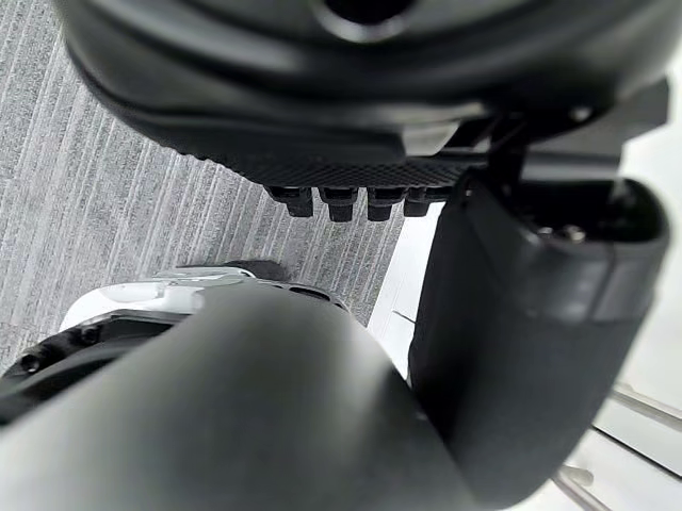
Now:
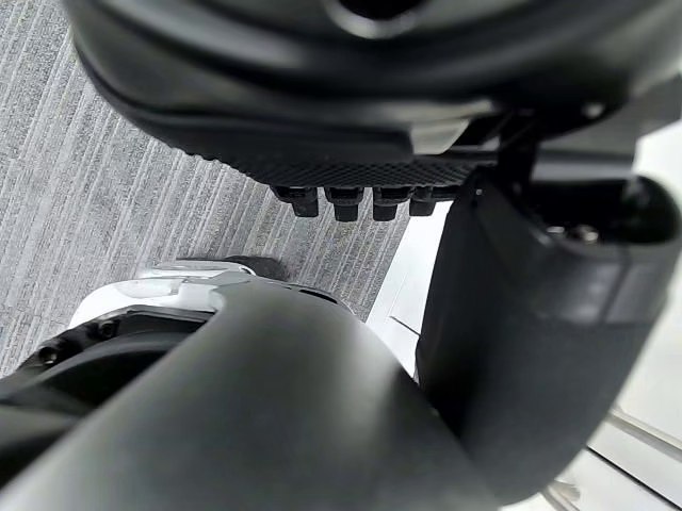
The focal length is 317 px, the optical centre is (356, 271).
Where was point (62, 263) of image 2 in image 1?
[63, 279]
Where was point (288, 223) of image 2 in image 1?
[284, 224]
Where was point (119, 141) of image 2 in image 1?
[112, 154]
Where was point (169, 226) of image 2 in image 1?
[167, 235]
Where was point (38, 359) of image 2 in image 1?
[21, 367]
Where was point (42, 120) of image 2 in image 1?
[34, 139]
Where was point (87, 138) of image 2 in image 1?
[80, 154]
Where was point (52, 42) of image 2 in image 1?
[39, 61]
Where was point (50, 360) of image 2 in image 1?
[33, 368]
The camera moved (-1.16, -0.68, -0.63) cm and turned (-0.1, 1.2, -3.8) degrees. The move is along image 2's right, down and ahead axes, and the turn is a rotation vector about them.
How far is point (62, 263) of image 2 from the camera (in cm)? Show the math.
In image 1: (63, 279)
Lens distortion: small
Corrected for the turn = (63, 279) rotated by (0.1, -1.2, 3.8) degrees = (51, 259)
Parallax in x = 51 - 62 = -11 px
Pixels from centre = 51 - 356 = -305 px
Depth = (focal length · move right - pixels from centre · move ahead) / parallax = (317 · (-1.16) - (-305) · (-0.63)) / (-11) = (-367.72 - 192.15) / (-11) = -559.87 / (-11) = 50.9 cm
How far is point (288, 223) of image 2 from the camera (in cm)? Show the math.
In image 1: (284, 224)
Lens distortion: small
Corrected for the turn = (284, 224) rotated by (0.1, -1.2, 3.8) degrees = (280, 218)
Parallax in x = 280 - 288 = -8 px, too small to triangulate
Depth ≈ 59.1 cm
